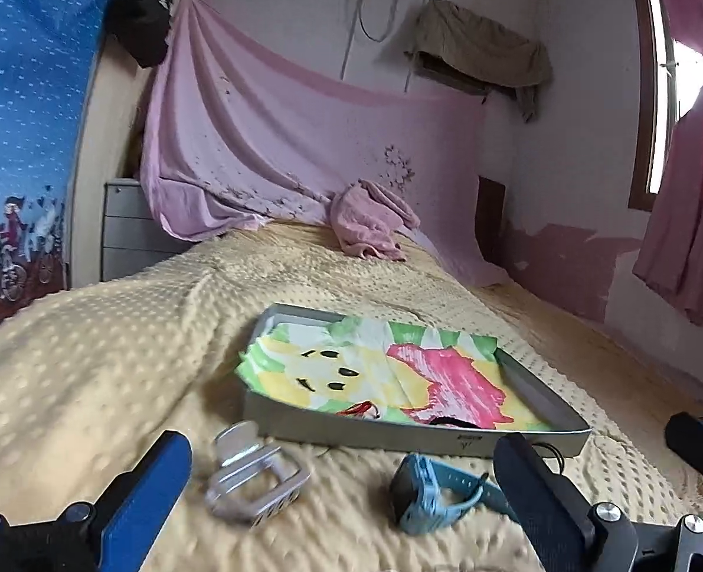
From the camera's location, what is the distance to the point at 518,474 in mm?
83

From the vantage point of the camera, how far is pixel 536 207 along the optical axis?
5.443 feet

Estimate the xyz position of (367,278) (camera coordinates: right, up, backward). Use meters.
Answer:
(0.040, 0.019, -0.914)

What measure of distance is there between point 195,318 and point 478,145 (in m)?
1.871

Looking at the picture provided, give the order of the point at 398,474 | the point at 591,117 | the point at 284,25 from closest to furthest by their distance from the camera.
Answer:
the point at 398,474
the point at 591,117
the point at 284,25

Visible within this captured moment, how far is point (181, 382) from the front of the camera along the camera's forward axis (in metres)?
0.276

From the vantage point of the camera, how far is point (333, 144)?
1659 millimetres

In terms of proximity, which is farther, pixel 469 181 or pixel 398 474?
pixel 469 181

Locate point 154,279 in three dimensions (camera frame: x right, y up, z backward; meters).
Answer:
(-0.332, 0.018, -0.553)

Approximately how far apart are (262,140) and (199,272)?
3.601ft

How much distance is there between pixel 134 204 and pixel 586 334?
170.6 cm

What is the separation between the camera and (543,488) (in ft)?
0.228

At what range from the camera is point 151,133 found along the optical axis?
4.037ft

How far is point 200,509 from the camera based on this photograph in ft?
0.534

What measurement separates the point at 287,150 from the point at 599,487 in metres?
1.624

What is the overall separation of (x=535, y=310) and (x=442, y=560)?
4.041 feet

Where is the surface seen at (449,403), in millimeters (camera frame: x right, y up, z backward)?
(108, -126, -371)

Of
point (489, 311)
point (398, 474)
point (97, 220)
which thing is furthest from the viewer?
point (97, 220)

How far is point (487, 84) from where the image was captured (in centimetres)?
173.8

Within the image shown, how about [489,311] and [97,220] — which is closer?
[489,311]

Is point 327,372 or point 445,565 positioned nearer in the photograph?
point 445,565

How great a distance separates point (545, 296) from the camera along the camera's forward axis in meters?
1.533

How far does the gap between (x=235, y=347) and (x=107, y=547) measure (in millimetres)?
325
